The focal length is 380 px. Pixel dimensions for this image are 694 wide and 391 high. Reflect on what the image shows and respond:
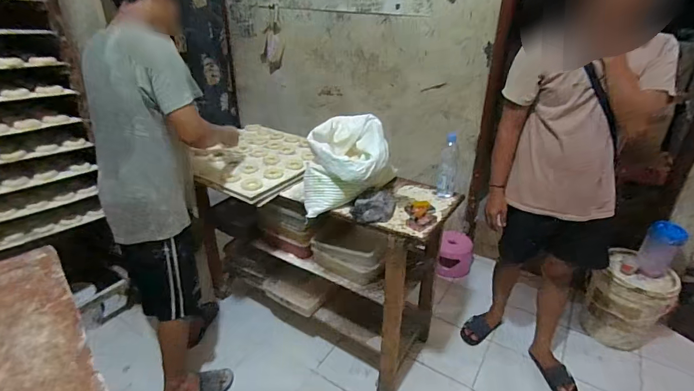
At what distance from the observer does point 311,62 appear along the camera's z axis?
8.221 feet

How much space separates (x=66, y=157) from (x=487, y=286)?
1.909m

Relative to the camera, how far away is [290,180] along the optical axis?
145.9 centimetres

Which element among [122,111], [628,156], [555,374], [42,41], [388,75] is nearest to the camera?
[122,111]

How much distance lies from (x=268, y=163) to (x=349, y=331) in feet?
2.618

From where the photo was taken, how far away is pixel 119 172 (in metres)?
1.191

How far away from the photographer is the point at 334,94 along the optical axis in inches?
97.89

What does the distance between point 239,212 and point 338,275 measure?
62.7 centimetres

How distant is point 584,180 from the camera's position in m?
1.300

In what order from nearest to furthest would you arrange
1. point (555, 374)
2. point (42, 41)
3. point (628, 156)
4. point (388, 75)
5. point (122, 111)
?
point (122, 111) → point (42, 41) → point (555, 374) → point (628, 156) → point (388, 75)

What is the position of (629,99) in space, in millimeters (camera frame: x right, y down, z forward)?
(910, -311, 1232)

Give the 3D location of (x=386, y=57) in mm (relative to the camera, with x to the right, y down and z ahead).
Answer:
(228, -800, 2214)

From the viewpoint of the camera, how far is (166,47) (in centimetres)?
109.8

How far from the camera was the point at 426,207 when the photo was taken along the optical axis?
1312mm

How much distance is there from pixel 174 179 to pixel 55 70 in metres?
0.671

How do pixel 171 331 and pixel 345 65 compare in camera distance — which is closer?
pixel 171 331

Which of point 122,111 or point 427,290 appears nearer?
point 122,111

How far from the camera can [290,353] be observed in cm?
174.8

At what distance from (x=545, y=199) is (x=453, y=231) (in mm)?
982

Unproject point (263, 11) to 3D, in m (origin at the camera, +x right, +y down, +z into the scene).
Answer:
(-0.566, -1.243, 2.579)

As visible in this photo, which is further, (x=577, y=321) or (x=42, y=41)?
(x=577, y=321)

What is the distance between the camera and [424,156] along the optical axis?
2.313m

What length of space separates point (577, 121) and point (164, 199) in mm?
1375
